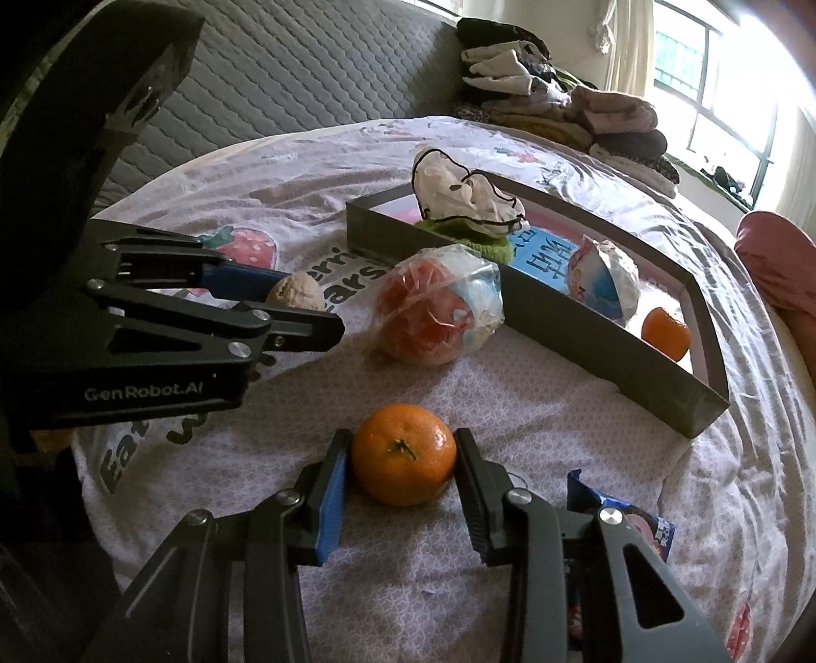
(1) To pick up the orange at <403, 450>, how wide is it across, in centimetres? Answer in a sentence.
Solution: It's about 3.5 centimetres across.
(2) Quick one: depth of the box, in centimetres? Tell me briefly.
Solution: Close to 15.3 centimetres.
